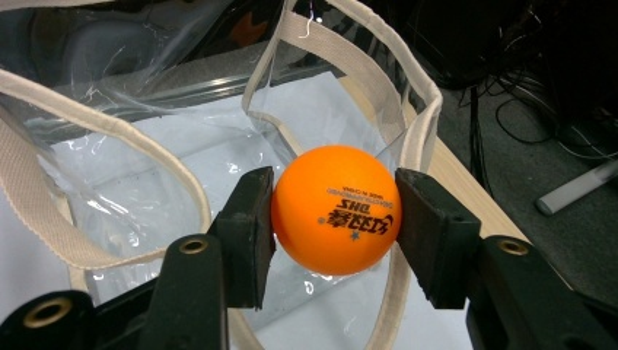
<question>In terms of distance from the camera, does point <480, 136> exceed the orange ball at <335, 210>?</question>
<answer>yes</answer>
<question>Tell me the distance from the viewpoint to point <91, 121>. Answer in mm.</question>
<answer>147 mm</answer>
<question>Point <445, 82> — depth in mm?</question>
<answer>1469 mm</answer>
